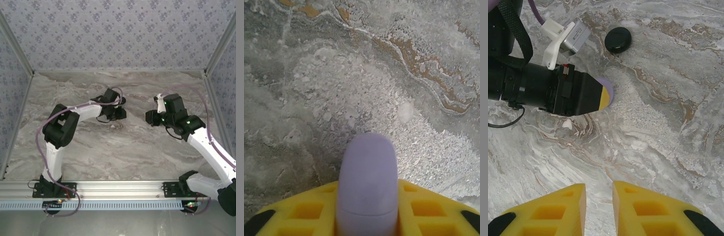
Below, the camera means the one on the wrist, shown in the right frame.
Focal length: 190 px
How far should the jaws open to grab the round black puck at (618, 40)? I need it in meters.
about 0.049 m
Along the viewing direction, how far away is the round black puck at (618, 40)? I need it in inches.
about 13.2 in
